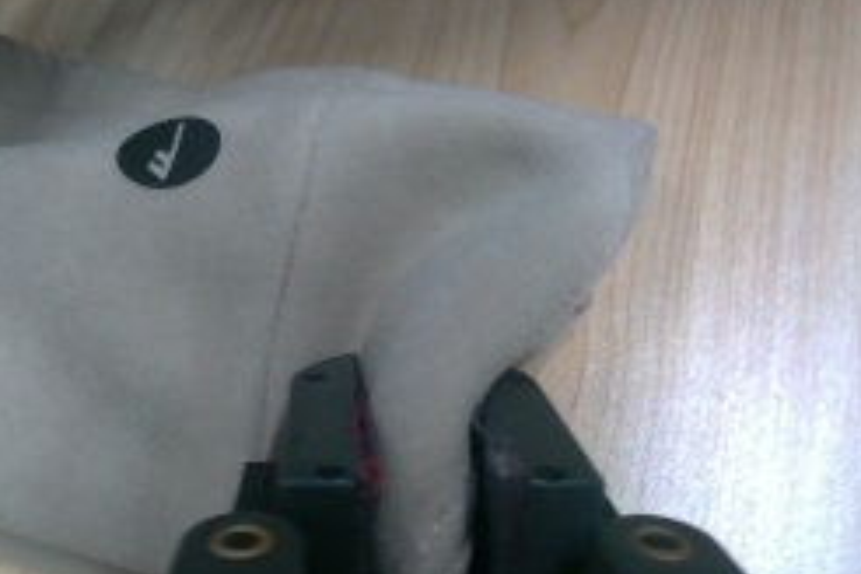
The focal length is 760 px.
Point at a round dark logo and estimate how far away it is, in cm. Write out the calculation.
Position in the image: (169, 152)
Endpoints: (127, 175), (215, 131)
Size in the image = sqrt((215 - 127)^2 + (175 - 131)^2) = 98 px
True size: about 1.6 cm
Distance from the camera = focal length * true size / size in the image = 760 * 1.6 / 98 = 12.4 cm
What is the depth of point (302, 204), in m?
0.116
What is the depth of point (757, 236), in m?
0.121
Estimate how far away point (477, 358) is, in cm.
9.8
